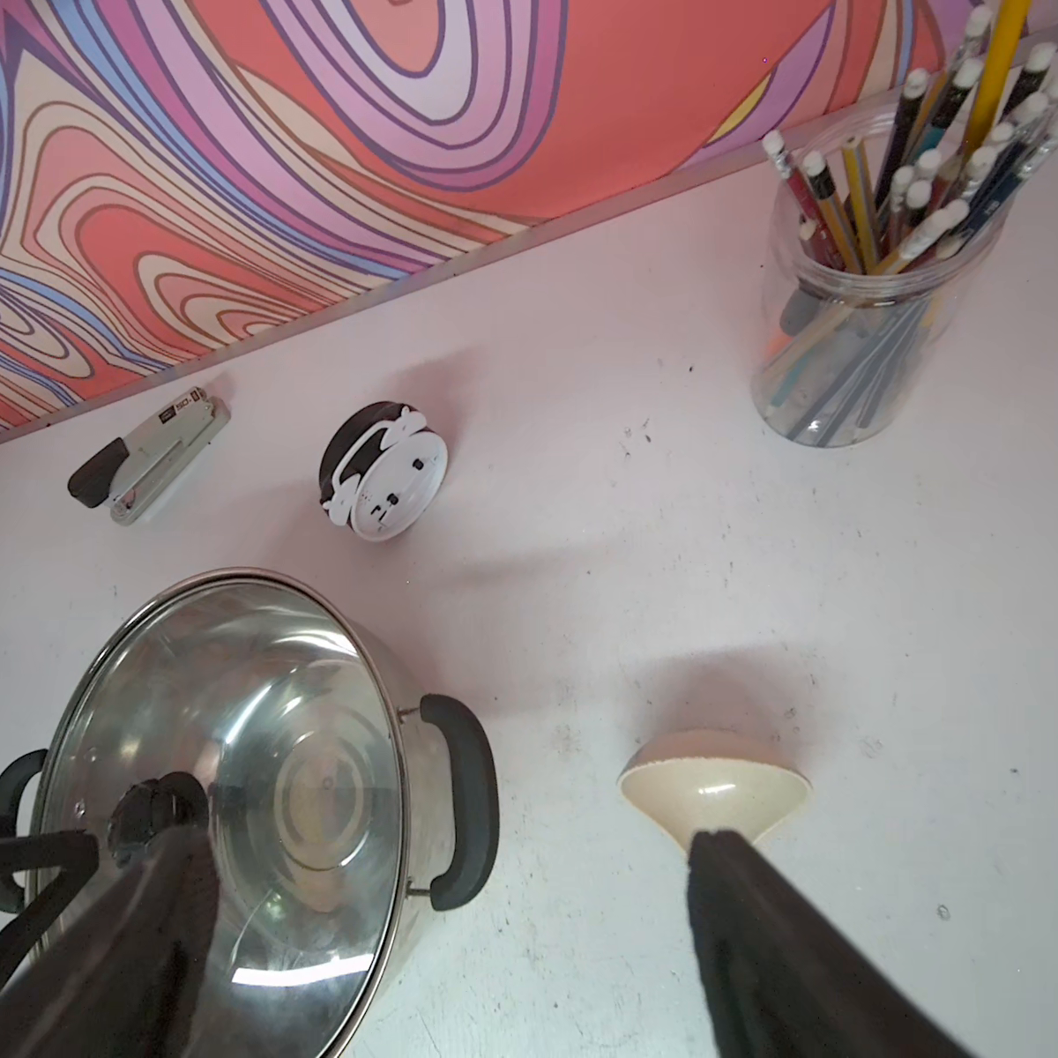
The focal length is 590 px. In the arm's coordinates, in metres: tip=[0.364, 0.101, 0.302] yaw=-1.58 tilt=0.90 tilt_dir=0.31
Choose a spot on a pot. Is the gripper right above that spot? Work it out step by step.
Pot: at (246, 718)
Going straight down, the gripper lands at: (637, 804)
Error right in the picture ≈ -0.295 m
Error up in the picture ≈ 0.050 m
Picture right, in the arm's axes = (cos(yaw), sin(yaw)) = (cos(-1.58), sin(-1.58)) = (-0.009, -1.000)
Picture up, in the arm's axes = (-sin(yaw), cos(yaw)) = (1.000, -0.009)
Move = error right × picture right + error up × picture up = -0.295 × (-0.009, -1.000) + 0.050 × (1.000, -0.009) = (0.053, 0.295) m
Goal = tip + move = (0.364, 0.101) + (0.053, 0.295) = (0.417, 0.396) m
Distance to move = √(0.053² + 0.295²) = 0.300 m
Lined up (within 0.02 m)? 0.300 ≥ 0.02, so no
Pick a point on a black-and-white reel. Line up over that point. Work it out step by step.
Black-and-white reel: at (387, 457)
Going straight down, the gripper lands at: (637, 804)
Error right in the picture ≈ -0.135 m
Error up in the picture ≈ 0.193 m
Picture right, in the arm's axes = (cos(yaw), sin(yaw)) = (cos(-1.58), sin(-1.58)) = (-0.009, -1.000)
Picture up, in the arm's axes = (-sin(yaw), cos(yaw)) = (1.000, -0.009)
Move = error right × picture right + error up × picture up = -0.135 × (-0.009, -1.000) + 0.193 × (1.000, -0.009) = (0.194, 0.133) m
Goal = tip + move = (0.364, 0.101) + (0.194, 0.133) = (0.558, 0.234) m
Distance to move = √(0.194² + 0.133²) = 0.235 m
Lined up already (within 0.02 m)? 0.235 ≥ 0.02, so no
